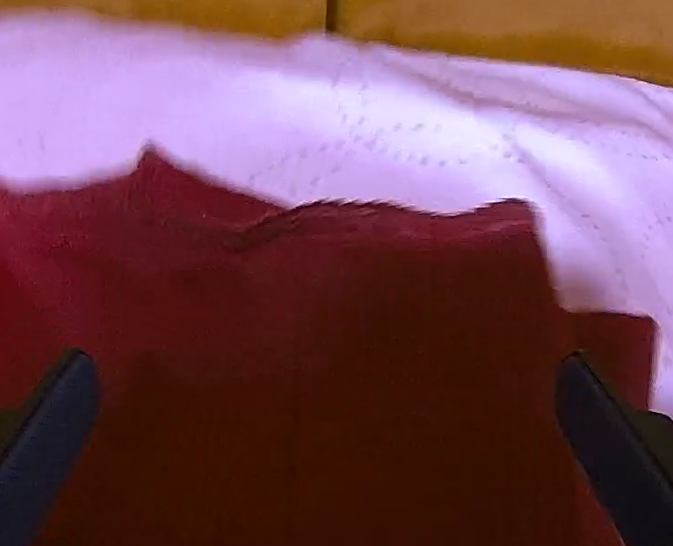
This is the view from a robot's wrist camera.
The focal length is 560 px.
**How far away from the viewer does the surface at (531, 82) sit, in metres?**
Somewhere near 0.338 m.

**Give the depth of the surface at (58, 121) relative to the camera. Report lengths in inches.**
It's roughly 11.2 in from the lens.

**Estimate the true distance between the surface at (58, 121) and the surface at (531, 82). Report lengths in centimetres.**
I get 29.8 cm.

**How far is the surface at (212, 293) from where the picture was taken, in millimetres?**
I'd say 187 mm.

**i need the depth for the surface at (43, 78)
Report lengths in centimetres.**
It's about 31.3 cm away.

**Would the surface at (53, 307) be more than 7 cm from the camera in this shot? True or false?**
true

